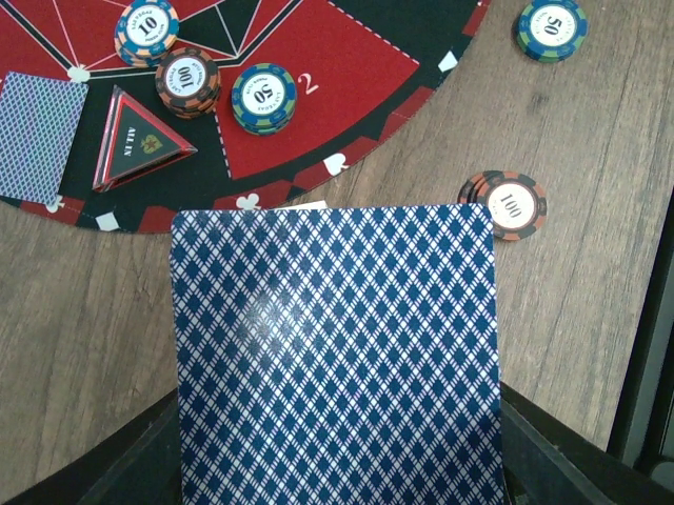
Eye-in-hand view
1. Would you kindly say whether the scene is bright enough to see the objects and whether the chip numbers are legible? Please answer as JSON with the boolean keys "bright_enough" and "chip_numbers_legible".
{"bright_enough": true, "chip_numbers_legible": true}
2. The black triangular marker at pixel 138,142 is how far from the spot at 492,380? I need it in m. Use a full sentence.
Between the spot at 492,380 and the black triangular marker at pixel 138,142, the distance is 0.263 m.
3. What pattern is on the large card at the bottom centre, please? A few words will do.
Blue and white diamond lattice
4. Depth to the spot at 95,27, please. I need it in m. Use a full sentence.
The camera is separated from the spot at 95,27 by 0.280 m.
5. I need to know if the black triangular marker at pixel 138,142 is closer than 0.5 m to the camera. True or false?
true
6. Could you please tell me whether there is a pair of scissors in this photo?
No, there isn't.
7. camera to the spot at 646,91 longer than camera to the spot at 234,413? True or false?
true
